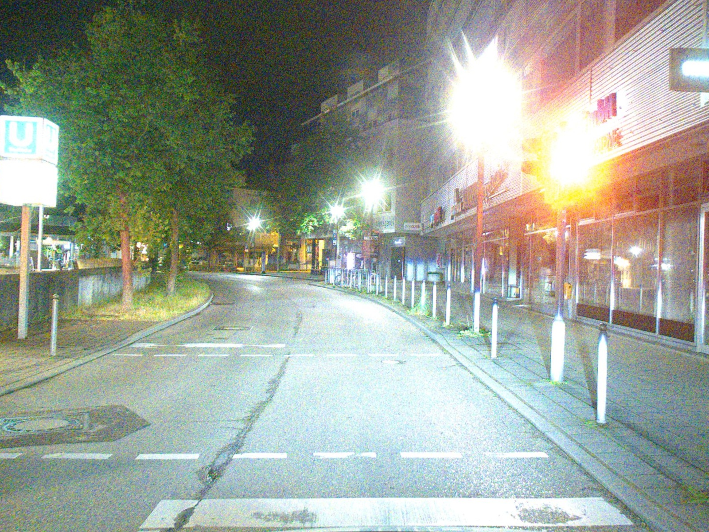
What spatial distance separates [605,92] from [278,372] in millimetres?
7844

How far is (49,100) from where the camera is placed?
16.0 m

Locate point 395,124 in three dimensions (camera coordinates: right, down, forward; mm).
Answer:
(2929, -9681, 51165)

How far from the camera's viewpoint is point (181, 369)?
10.2 metres

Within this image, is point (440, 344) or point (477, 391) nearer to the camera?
point (477, 391)

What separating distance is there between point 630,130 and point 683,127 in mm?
1852

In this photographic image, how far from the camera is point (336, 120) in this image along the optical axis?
53.2 m

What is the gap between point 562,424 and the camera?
6680 mm

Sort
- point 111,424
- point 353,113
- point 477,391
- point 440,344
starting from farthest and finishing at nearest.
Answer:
point 353,113 → point 440,344 → point 477,391 → point 111,424

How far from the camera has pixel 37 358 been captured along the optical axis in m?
11.0

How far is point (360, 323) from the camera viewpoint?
17.7 meters

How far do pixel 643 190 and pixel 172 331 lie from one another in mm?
11655

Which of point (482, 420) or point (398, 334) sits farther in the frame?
point (398, 334)

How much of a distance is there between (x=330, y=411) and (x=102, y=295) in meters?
15.4

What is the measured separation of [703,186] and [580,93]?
342 centimetres

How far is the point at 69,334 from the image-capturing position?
13.9m

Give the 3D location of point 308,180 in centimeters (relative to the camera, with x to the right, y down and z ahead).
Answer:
(-332, -587, 5171)

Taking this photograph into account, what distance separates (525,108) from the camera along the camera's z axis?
20.4m

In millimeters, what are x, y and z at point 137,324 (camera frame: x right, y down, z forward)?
(-4790, 1224, 15967)

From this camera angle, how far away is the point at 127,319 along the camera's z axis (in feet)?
55.2

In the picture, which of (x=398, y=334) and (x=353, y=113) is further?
(x=353, y=113)

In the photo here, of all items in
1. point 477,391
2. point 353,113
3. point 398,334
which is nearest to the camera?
point 477,391

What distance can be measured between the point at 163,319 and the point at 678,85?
12.5 meters
